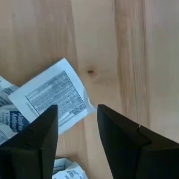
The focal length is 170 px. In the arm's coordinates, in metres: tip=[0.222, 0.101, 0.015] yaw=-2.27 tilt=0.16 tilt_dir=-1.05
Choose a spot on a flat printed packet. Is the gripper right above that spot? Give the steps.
Flat printed packet: pixel (54, 95)
Where the gripper would land: (77, 100)
Error right in the image ≈ -0.019 m
Error up in the image ≈ 0.005 m
Image right, in the arm's axes = (cos(yaw), sin(yaw)) = (cos(-2.27), sin(-2.27)) = (-0.644, -0.765)
Image up, in the arm's axes = (-sin(yaw), cos(yaw)) = (0.765, -0.644)
Move = error right × image right + error up × image up = -0.019 × (-0.644, -0.765) + 0.005 × (0.765, -0.644) = (0.016, 0.011) m
Target = tip + move = (0.222, 0.101) + (0.016, 0.011) = (0.238, 0.112) m
Length of the move = √(0.016² + 0.011²) = 0.019 m
Lined up (within 0.02 m)? 0.019 < 0.02, so yes
